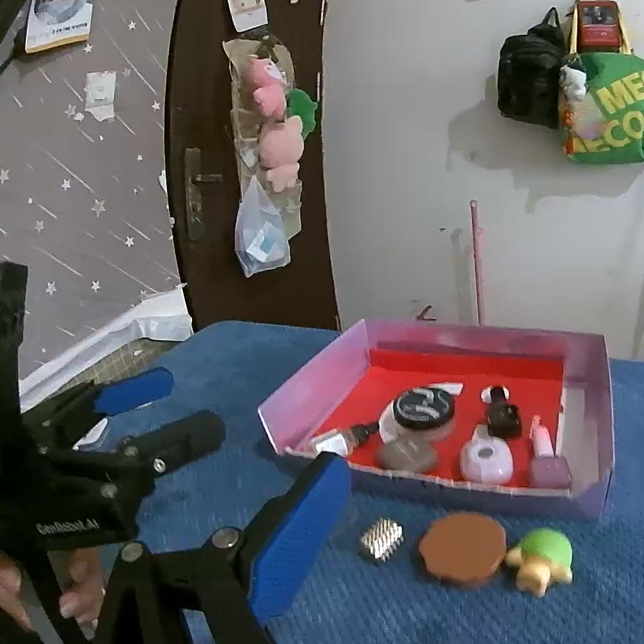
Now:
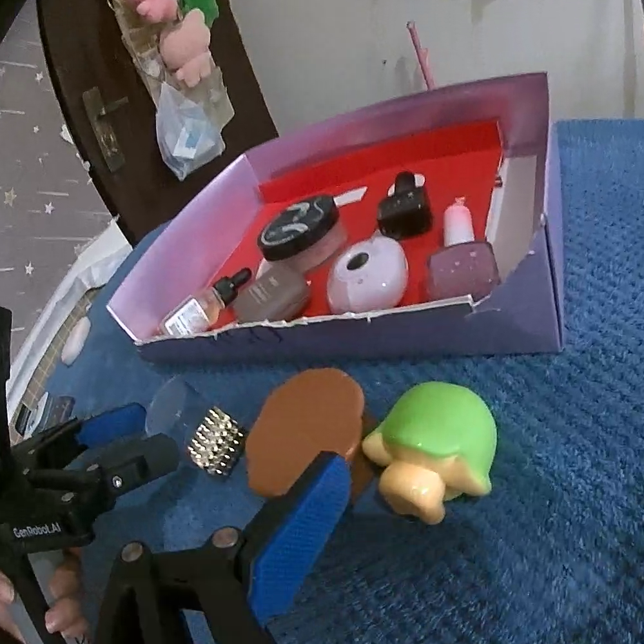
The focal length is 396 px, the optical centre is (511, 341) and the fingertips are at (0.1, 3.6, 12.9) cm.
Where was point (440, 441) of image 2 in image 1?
[555, 555]
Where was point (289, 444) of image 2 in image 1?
[457, 553]
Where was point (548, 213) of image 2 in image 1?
[613, 460]
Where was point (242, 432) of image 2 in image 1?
[404, 539]
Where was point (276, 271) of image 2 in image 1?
[412, 437]
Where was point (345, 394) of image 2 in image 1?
[494, 530]
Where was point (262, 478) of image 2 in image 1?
[438, 568]
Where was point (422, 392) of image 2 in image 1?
[542, 533]
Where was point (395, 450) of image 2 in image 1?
[527, 559]
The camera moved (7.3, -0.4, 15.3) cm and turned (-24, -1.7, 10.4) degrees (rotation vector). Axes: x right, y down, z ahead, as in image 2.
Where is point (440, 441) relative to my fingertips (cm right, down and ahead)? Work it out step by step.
In image 1: (555, 555)
Lens distortion: too large to triangulate
Estimated depth ≈ 11.7 cm
Right of the camera ≈ -2.2 cm
Down from the camera ≈ 3.1 cm
From the fingertips = (right, down, depth) - fingertips = (-2.2, 3.1, 11.7) - (0.1, 3.6, 12.9) = (-2.3, -0.5, -1.2) cm
Would closing now pinch that exact spot? maybe
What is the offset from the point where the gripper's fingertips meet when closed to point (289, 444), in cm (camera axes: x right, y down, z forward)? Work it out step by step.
In image 1: (457, 553)
Lens distortion: too large to triangulate
Estimated depth ≈ 13.2 cm
Right of the camera ≈ -8.6 cm
Down from the camera ≈ 4.0 cm
From the fingertips = (right, down, depth) - fingertips = (-8.6, 4.0, 13.2) - (0.1, 3.6, 12.9) = (-8.7, 0.4, 0.3) cm
Would closing now pinch that exact spot? no
